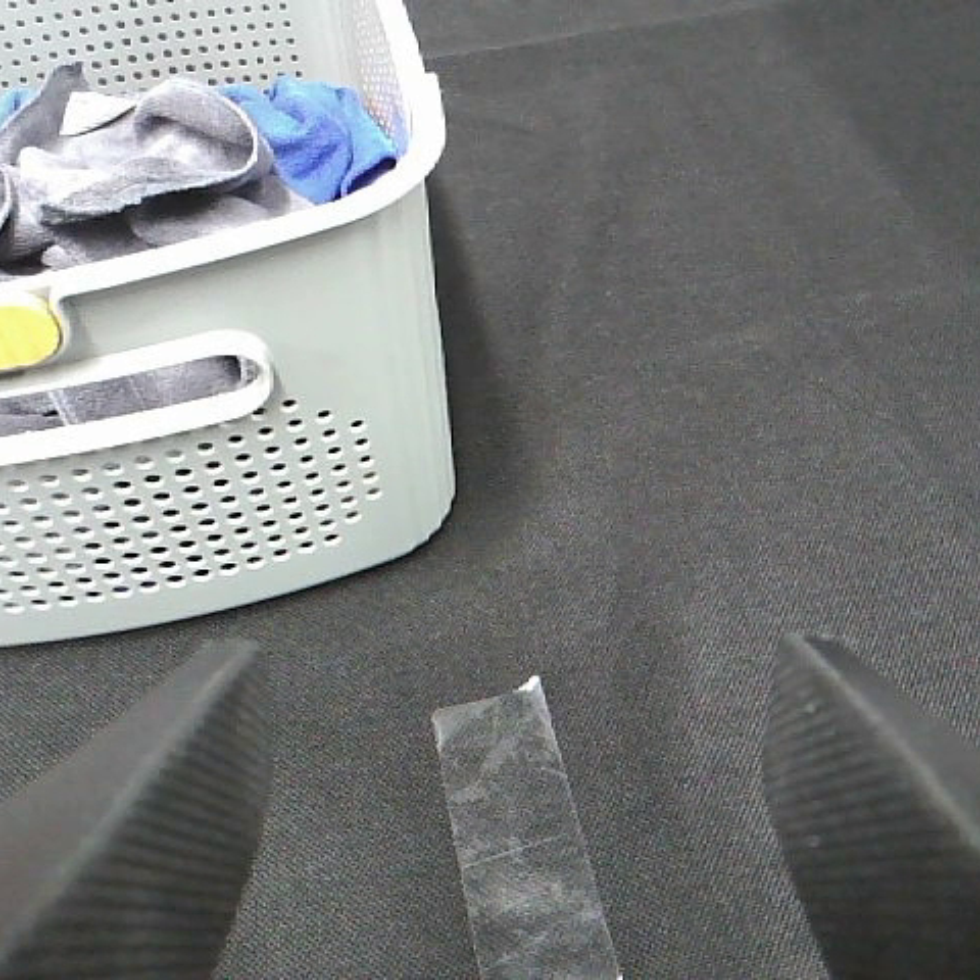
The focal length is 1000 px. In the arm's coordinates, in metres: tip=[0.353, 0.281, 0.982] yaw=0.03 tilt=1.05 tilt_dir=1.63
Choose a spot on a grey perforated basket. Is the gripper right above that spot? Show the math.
Grey perforated basket: pixel (254, 509)
Spot straight below the gripper: below the image
Gap right in the image ~ -0.102 m
Gap up in the image ~ 0.167 m
Image right, in the arm's axes = (cos(yaw), sin(yaw)) = (cos(0.03), sin(0.03)) = (1.000, 0.030)
Image up, in the arm's axes = (-sin(yaw), cos(yaw)) = (-0.030, 1.000)
Move = gap right * image right + gap up * image up = -0.102 * (1.000, 0.030) + 0.167 * (-0.030, 1.000) = (-0.107, 0.164) m
Goal = tip + move = (0.353, 0.281) + (-0.107, 0.164) = (0.246, 0.445) m
Length of the move = sqrt((-0.107)**2 + 0.164**2) = 0.196 m
Lined up (within 0.02 m)? 0.196 >= 0.02, so no
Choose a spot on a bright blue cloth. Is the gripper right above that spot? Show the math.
Bright blue cloth: pixel (331, 119)
Spot straight below the gripper: below the image
Gap right in the image ~ -0.097 m
Gap up in the image ~ 0.398 m
Image right, in the arm's axes = (cos(yaw), sin(yaw)) = (cos(0.03), sin(0.03)) = (1.000, 0.030)
Image up, in the arm's axes = (-sin(yaw), cos(yaw)) = (-0.030, 1.000)
Move = gap right * image right + gap up * image up = -0.097 * (1.000, 0.030) + 0.398 * (-0.030, 1.000) = (-0.109, 0.395) m
Goal = tip + move = (0.353, 0.281) + (-0.109, 0.395) = (0.244, 0.676) m
Length of the move = sqrt((-0.109)**2 + 0.395**2) = 0.410 m
Lined up (within 0.02 m)? 0.410 >= 0.02, so no
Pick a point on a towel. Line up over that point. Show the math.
Towel: pixel (131, 158)
Spot straight below the gripper: below the image
Gap right in the image ~ -0.179 m
Gap up in the image ~ 0.342 m
Image right, in the arm's axes = (cos(yaw), sin(yaw)) = (cos(0.03), sin(0.03)) = (1.000, 0.030)
Image up, in the arm's axes = (-sin(yaw), cos(yaw)) = (-0.030, 1.000)
Move = gap right * image right + gap up * image up = -0.179 * (1.000, 0.030) + 0.342 * (-0.030, 1.000) = (-0.189, 0.337) m
Goal = tip + move = (0.353, 0.281) + (-0.189, 0.337) = (0.164, 0.618) m
Length of the move = sqrt((-0.189)**2 + 0.337**2) = 0.386 m
Lined up to begin with (within 0.02 m)? 0.386 >= 0.02, so no
